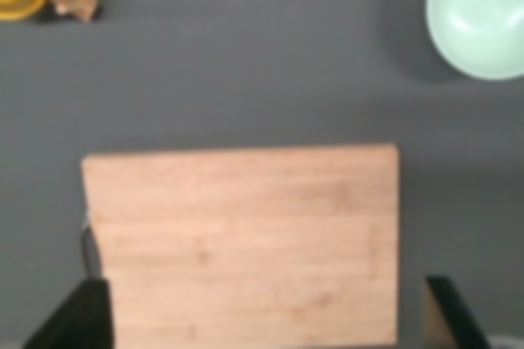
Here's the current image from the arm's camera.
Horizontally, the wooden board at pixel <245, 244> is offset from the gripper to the left.
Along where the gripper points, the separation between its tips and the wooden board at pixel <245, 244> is 40.6 cm.
